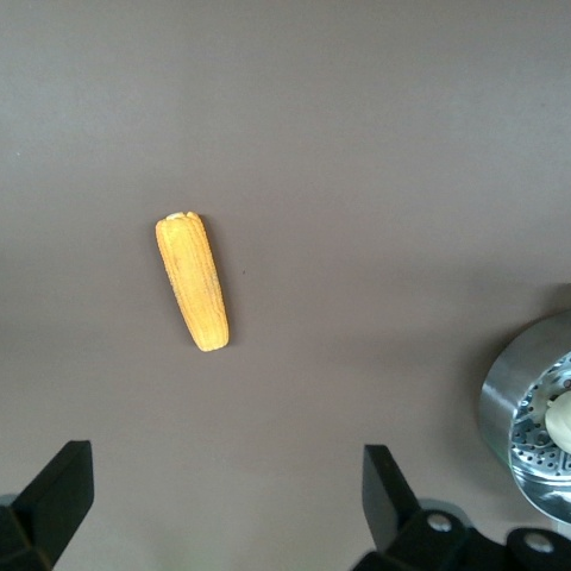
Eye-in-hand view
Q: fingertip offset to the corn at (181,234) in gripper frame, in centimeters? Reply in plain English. To get to the corn: 7.0 centimetres left, 7.7 centimetres up and 32.5 centimetres forward.
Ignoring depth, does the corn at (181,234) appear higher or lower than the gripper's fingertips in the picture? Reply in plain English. The corn at (181,234) is higher in the picture.
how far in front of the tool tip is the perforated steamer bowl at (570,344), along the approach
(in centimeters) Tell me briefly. 29.5 centimetres in the pointing direction.
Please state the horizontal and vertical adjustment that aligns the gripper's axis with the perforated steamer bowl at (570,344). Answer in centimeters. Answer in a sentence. To line the gripper up with the perforated steamer bowl at (570,344) in its own frame, it should move 32.7 centimetres right and 3.3 centimetres down.
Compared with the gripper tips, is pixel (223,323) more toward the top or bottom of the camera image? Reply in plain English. Pixel (223,323) is nearer the top of the camera image than the gripper tips.
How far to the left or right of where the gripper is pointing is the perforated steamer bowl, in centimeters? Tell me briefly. 32.7 centimetres right, approximately.
